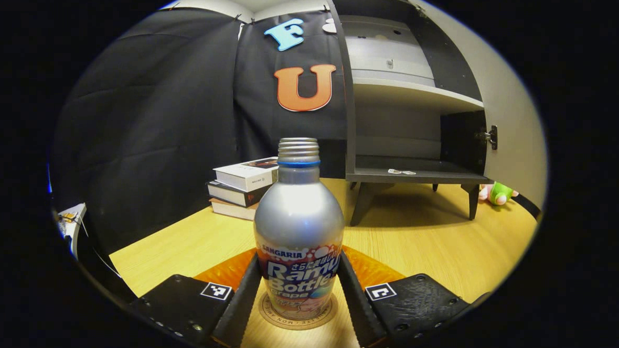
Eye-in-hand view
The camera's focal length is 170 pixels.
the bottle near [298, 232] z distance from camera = 8 cm
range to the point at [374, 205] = 40 cm
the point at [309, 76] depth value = 67 cm
